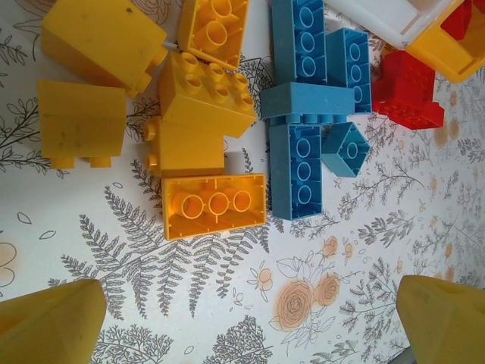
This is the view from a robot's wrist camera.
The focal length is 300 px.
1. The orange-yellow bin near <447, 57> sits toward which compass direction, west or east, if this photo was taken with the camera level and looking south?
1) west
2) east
1
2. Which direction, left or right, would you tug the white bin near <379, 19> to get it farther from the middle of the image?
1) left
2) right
2
